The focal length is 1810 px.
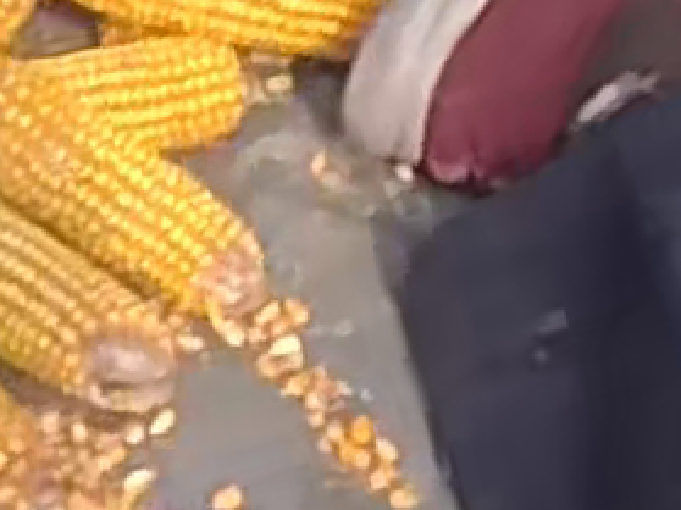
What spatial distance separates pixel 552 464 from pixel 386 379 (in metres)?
0.084

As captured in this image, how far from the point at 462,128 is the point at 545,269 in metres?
0.091

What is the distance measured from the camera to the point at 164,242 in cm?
67.3

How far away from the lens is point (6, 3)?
2.335ft

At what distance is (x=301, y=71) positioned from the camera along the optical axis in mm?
771

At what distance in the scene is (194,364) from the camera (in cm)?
67.7

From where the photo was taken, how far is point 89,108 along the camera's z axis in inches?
26.28

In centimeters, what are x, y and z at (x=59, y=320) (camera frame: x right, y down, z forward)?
(-10.0, 2.3, 63.8)

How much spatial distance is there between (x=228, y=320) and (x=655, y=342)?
0.164 metres

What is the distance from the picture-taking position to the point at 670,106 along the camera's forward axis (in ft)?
2.175

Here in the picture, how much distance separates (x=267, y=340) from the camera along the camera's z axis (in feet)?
2.265

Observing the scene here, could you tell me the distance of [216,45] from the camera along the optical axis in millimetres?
718

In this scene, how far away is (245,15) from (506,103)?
10.9cm

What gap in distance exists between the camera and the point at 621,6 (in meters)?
0.706

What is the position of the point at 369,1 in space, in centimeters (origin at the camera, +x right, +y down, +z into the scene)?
(1.1, -10.3, 73.7)

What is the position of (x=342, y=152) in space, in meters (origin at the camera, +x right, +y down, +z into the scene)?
(0.001, -0.042, 0.743)
